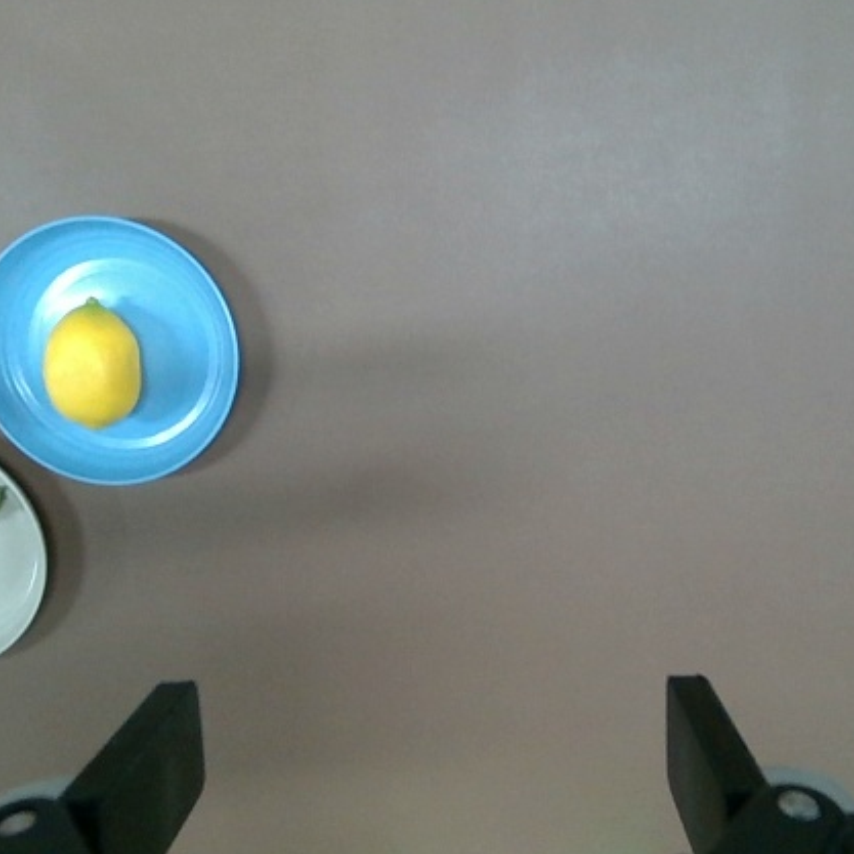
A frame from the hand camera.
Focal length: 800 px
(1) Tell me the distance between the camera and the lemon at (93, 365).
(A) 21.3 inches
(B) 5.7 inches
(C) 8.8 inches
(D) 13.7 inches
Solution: (A)
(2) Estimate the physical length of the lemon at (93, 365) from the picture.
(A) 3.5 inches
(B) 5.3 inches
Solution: (A)
